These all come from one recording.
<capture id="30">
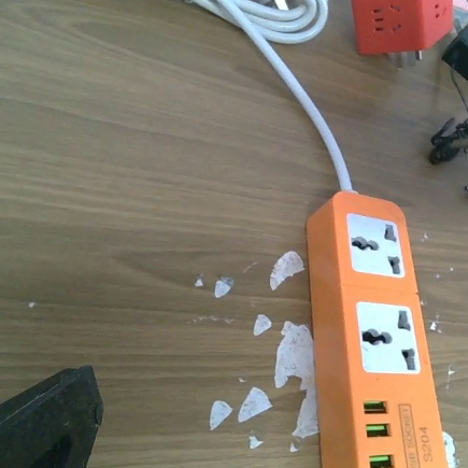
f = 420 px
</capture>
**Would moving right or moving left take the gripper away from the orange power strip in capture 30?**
left

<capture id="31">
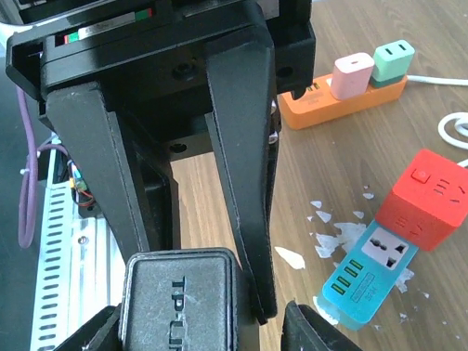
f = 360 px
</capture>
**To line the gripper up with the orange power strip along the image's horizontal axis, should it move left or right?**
right

